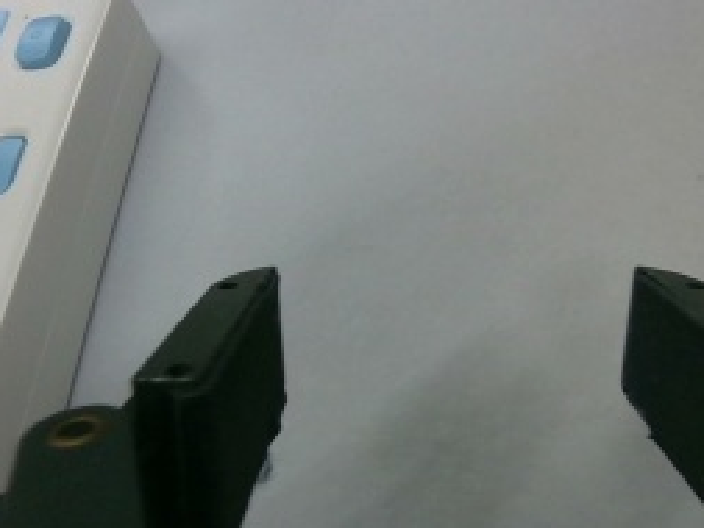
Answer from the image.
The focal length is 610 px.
the spot at pixel (x=157, y=223) depth from viewpoint - 175 mm
the spot at pixel (x=666, y=432) depth from viewpoint - 83 mm
camera-to-spot at pixel (x=488, y=448) distance - 126 mm
range to the spot at pixel (x=418, y=484) - 126 mm
